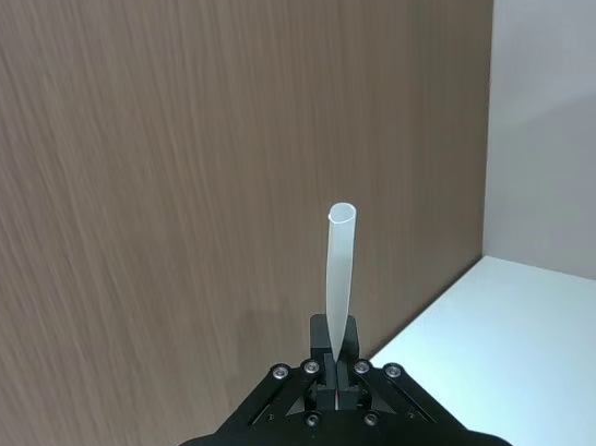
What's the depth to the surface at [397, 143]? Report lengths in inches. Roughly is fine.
Roughly 18 in
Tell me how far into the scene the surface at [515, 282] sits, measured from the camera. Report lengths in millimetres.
Roughly 662 mm
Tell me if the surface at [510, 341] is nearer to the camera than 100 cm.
Yes
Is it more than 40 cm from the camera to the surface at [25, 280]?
No
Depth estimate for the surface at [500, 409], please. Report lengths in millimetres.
Roughly 422 mm
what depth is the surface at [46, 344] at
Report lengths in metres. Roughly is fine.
Roughly 0.24 m
